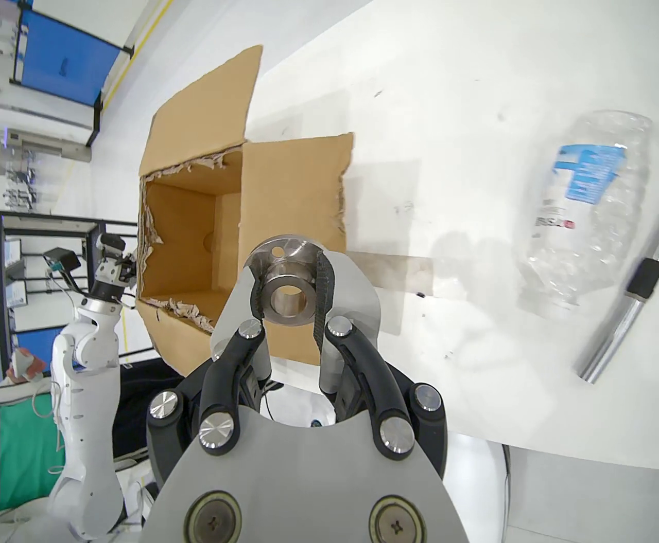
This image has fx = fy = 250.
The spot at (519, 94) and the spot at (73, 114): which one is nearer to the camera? spot at (519, 94)
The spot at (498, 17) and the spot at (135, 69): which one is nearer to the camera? spot at (498, 17)
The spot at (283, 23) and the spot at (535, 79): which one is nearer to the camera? spot at (535, 79)
